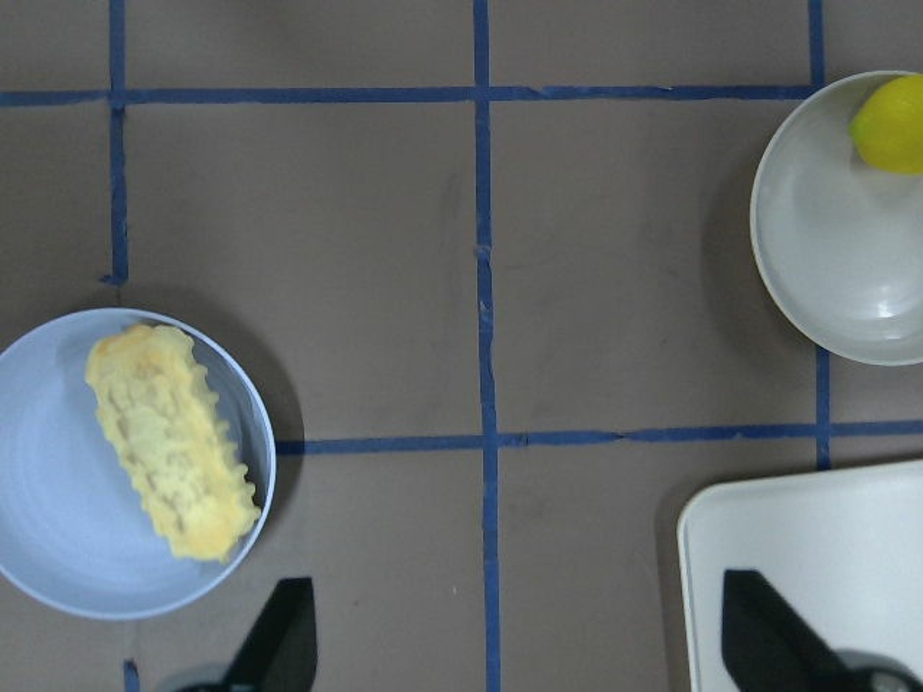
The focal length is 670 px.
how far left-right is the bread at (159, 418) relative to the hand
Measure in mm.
198 left
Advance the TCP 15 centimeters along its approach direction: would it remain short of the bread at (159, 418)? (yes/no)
yes
